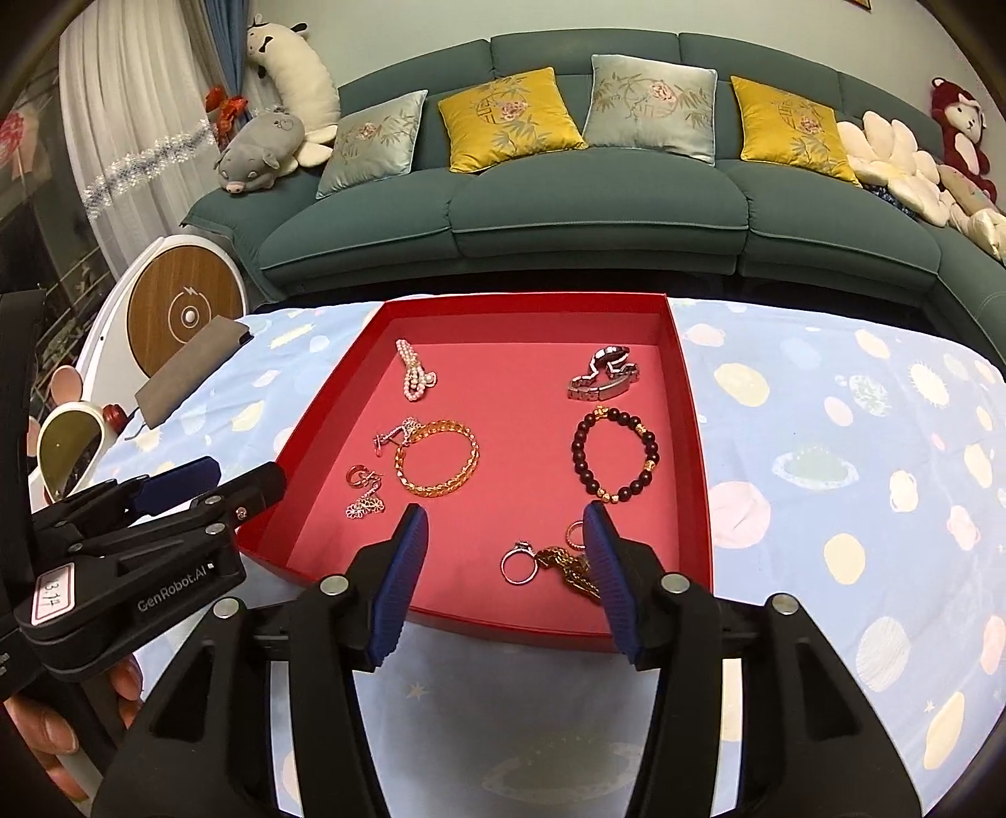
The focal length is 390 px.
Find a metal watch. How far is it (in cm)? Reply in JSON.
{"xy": [604, 375], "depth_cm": 28.7}
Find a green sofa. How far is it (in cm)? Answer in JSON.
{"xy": [598, 208], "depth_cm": 74.5}
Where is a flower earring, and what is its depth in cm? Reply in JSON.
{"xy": [365, 505], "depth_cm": 23.4}
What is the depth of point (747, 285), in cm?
83.9
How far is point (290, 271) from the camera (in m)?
1.027
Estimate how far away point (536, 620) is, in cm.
17.3
